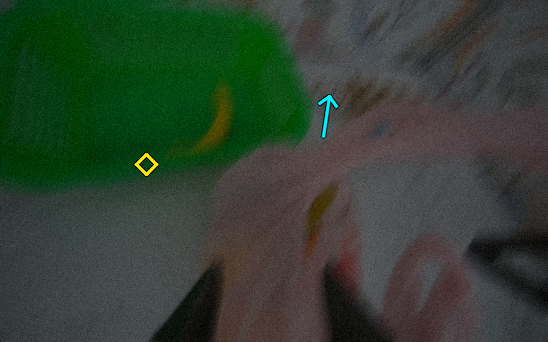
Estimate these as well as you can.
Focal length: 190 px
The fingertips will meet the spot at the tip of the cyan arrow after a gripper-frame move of fourteen centimetres right, two centimetres up and forty-one centimetres forward.
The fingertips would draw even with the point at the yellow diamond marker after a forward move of thirteen centimetres.
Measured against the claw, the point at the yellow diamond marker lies left.
